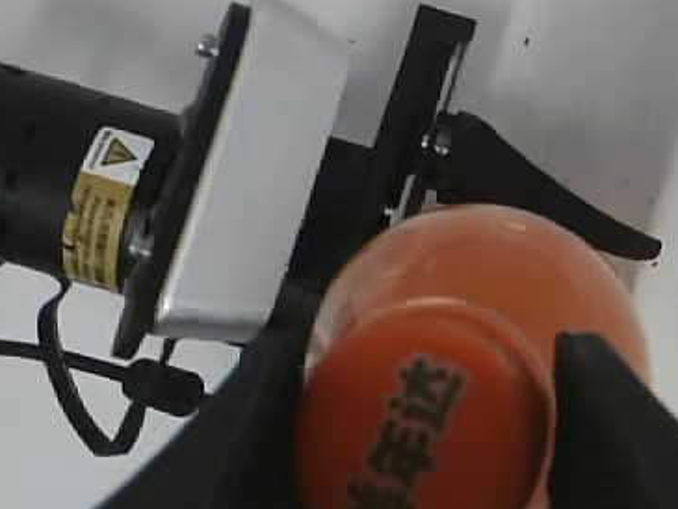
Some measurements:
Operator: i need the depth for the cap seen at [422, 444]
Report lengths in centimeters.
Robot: 10.6cm
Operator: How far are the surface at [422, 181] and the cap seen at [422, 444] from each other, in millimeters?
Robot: 156mm
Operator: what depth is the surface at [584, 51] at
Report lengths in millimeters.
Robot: 320mm
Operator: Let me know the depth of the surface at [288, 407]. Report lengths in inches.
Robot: 4.2in
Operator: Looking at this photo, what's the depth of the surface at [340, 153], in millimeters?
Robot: 252mm
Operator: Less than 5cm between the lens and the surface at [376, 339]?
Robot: No
